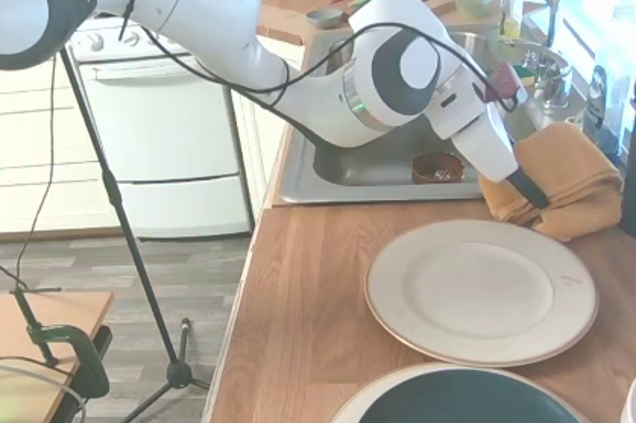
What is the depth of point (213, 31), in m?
0.55
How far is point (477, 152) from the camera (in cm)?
69.6
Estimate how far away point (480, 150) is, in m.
0.69
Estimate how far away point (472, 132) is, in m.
0.69
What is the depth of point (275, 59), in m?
0.69
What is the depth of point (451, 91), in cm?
71.2
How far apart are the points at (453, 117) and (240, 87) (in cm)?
24.8
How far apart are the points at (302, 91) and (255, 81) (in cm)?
7.3
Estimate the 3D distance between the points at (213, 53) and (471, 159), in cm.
32.5
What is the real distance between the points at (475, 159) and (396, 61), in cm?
16.0
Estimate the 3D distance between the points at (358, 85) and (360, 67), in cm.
2.0
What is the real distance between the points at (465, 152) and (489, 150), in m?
0.03
